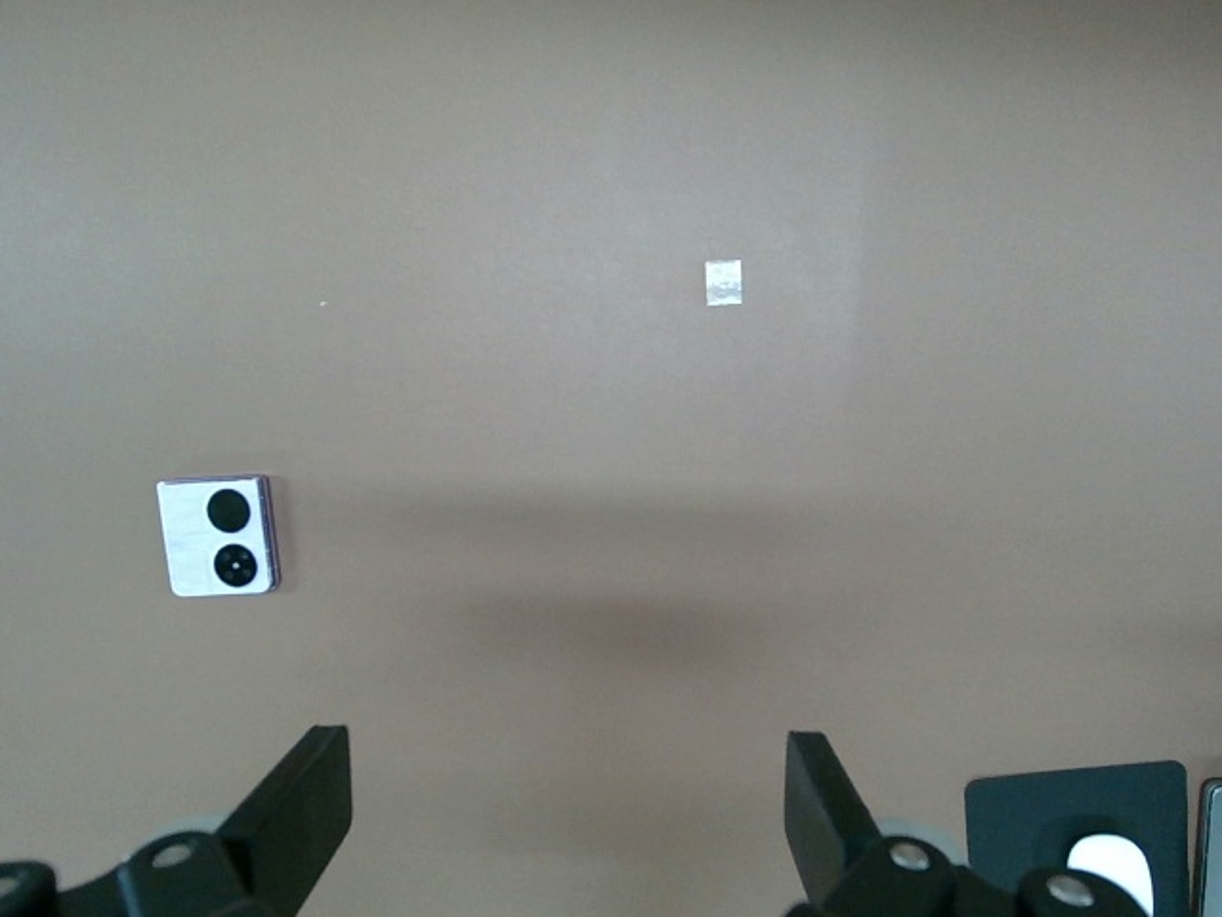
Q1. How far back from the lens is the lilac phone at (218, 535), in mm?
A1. 523 mm.

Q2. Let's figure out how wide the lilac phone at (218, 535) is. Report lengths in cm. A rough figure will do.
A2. roughly 8 cm

